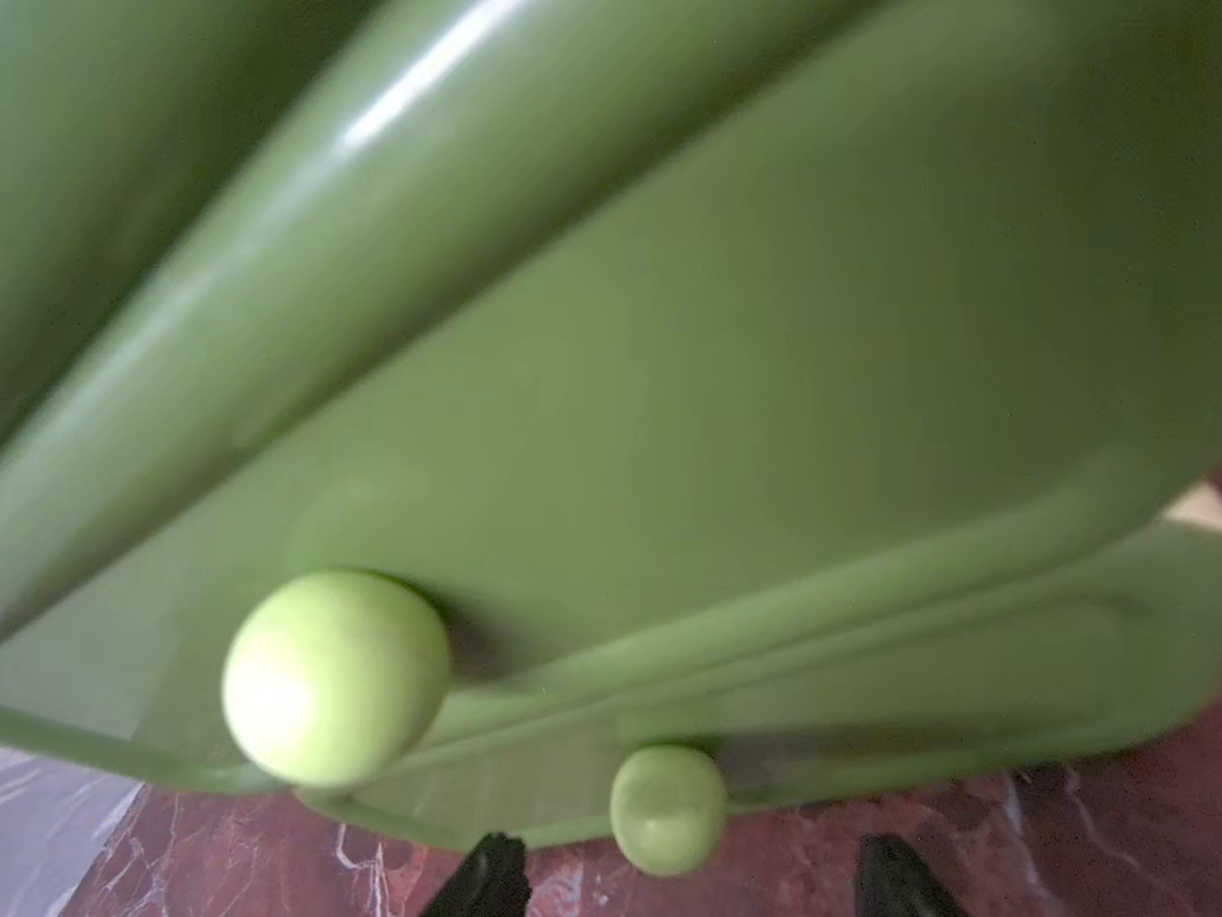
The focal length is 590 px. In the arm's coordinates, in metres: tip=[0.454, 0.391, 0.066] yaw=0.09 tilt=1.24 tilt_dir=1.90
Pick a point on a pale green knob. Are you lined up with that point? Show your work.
Pale green knob: pixel (338, 662)
Where the gripper would land if it went straight down: (834, 913)
Gap right in the picture ≈ -0.003 m
Gap up in the picture ≈ 0.007 m
Picture right, in the arm's axes = (cos(yaw), sin(yaw)) = (cos(0.09), sin(0.09)) = (0.996, 0.090)
Picture up, in the arm's axes = (-sin(yaw), cos(yaw)) = (-0.090, 0.996)
Move = gap right * picture right + gap up * picture up = -0.003 * (0.996, 0.090) + 0.007 * (-0.090, 0.996) = (-0.004, 0.007) m
Target = tip + move = (0.454, 0.391) + (-0.004, 0.007) = (0.450, 0.398) m
Length of the move = sqrt((-0.004)^2 + 0.007^2) = 0.008 m
Lined up (within 0.02 m)? 0.008 < 0.02, so yes
